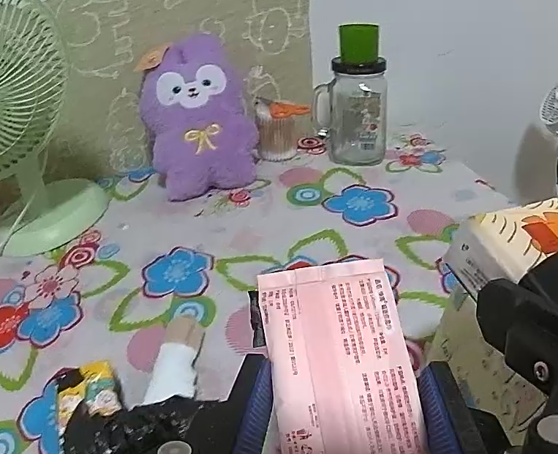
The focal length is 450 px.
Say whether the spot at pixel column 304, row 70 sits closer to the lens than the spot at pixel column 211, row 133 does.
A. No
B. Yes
A
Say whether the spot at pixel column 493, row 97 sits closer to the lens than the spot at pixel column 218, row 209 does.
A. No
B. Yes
A
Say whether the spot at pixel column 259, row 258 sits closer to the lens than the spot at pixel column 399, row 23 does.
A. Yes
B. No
A
